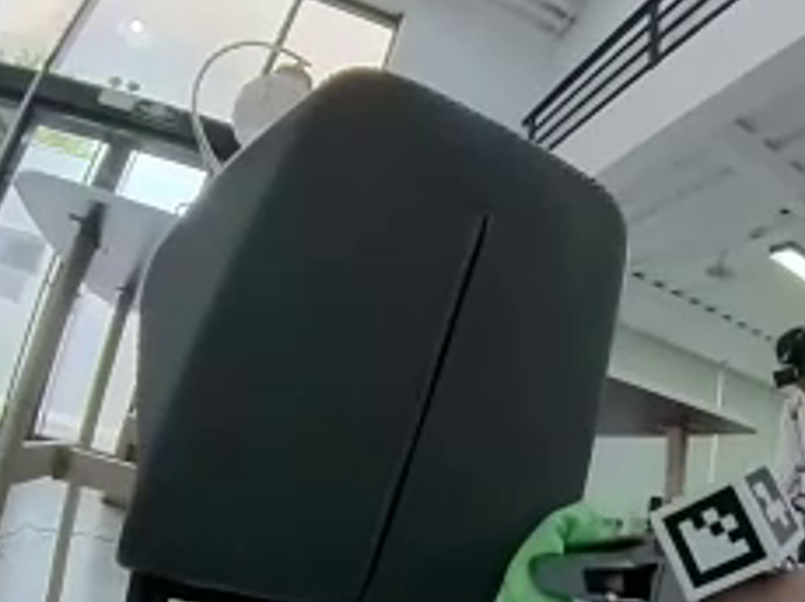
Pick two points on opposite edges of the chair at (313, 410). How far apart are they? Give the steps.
Physical size: about 36.9 cm
Edge pixels: (140, 298), (513, 540)
Size in the image = sqrt((513 - 140)^2 + (540 - 298)^2) = 445 px
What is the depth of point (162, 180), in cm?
365.2
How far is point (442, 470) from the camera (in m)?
0.417
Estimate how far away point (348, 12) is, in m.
4.385
